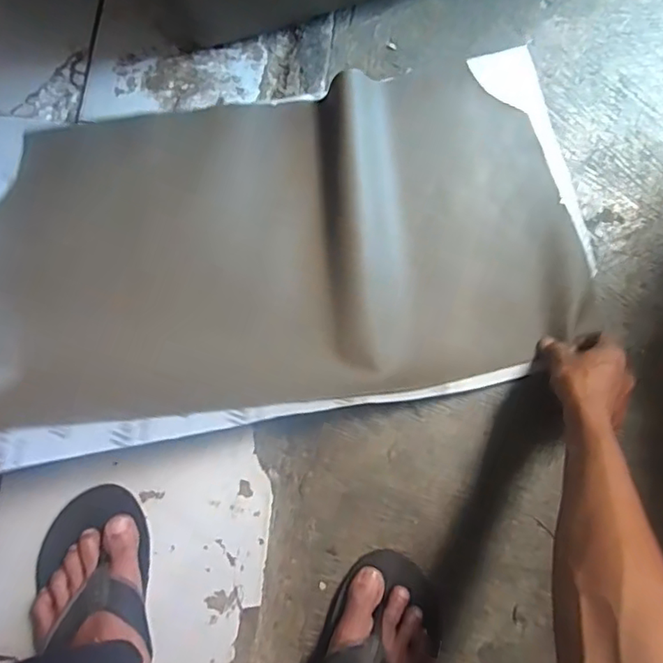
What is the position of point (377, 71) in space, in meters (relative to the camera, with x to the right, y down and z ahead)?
(0.061, -0.337, 0.679)

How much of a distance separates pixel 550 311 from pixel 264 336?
0.33 meters

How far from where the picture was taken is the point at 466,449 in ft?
1.99

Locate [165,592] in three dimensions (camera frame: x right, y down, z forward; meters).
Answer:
(-0.173, 0.271, 0.589)

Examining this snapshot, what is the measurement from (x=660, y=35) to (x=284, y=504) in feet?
2.48

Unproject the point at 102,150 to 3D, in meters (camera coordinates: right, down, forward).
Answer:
(-0.277, -0.221, 0.654)

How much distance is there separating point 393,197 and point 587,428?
32.6 cm

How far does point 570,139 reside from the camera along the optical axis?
0.66 metres

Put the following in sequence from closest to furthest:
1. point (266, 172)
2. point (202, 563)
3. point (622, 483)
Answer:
point (622, 483), point (202, 563), point (266, 172)

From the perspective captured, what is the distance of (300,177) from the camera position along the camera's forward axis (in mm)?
647

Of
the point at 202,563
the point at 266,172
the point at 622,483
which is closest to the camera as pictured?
the point at 622,483

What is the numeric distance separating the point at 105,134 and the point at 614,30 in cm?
66.4

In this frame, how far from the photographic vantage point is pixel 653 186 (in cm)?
64.8

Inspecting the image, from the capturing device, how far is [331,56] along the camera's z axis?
683mm

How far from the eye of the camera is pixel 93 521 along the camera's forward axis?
23.41 inches

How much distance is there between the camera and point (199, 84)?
666 millimetres

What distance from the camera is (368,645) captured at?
1.802 feet

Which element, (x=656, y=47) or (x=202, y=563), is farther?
(x=656, y=47)

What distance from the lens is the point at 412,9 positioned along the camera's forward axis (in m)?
0.69

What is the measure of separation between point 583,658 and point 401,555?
0.828 feet

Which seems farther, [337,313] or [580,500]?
[337,313]

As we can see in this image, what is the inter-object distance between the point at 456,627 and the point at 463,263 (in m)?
0.39

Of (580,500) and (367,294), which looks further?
(367,294)
